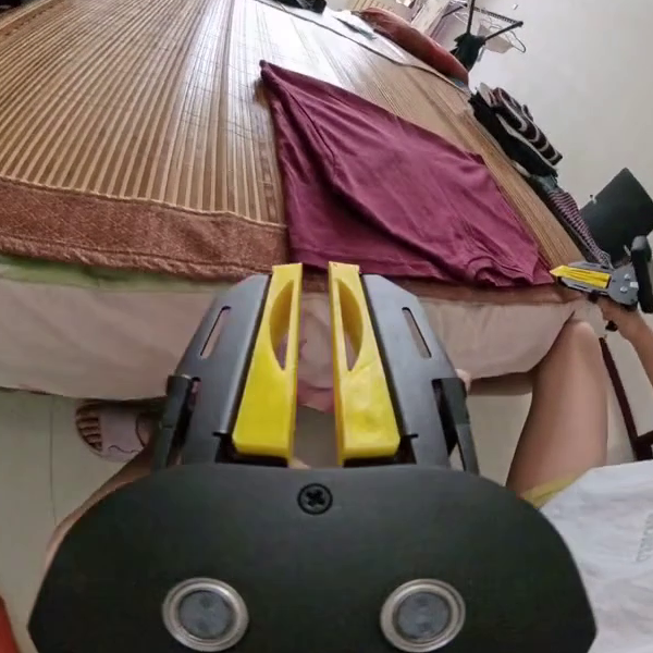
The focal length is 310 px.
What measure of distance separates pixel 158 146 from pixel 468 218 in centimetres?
74.1

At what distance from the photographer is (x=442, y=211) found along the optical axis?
0.678m

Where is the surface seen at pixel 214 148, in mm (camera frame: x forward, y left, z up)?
(417, 181, 281)

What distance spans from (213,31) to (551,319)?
136.6 centimetres

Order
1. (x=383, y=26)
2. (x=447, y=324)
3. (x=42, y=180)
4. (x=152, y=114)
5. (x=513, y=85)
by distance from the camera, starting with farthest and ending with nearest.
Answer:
(x=513, y=85)
(x=383, y=26)
(x=447, y=324)
(x=152, y=114)
(x=42, y=180)

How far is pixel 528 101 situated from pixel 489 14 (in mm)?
1573

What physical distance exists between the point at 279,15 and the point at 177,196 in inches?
52.66

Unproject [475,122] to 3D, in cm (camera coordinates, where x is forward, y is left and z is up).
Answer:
(129.2, -82.3, 104.9)

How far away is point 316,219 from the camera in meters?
0.449

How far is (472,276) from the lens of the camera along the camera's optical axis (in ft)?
1.932

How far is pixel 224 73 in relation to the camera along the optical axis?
52.0 centimetres

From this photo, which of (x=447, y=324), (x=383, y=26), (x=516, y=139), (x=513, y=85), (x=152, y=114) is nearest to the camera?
(x=152, y=114)

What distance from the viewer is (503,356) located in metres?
0.752

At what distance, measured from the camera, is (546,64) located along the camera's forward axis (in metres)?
2.693

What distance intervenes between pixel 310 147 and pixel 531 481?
3.430ft

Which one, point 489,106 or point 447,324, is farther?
point 489,106

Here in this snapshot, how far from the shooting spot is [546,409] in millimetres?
832

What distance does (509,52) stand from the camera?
3095mm

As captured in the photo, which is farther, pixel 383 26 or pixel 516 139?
pixel 383 26

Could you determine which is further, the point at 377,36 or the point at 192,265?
the point at 377,36

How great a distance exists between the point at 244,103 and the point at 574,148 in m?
4.590

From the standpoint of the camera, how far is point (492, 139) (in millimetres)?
1273

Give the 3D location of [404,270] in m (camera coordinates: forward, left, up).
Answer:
(0.494, -0.129, 0.090)
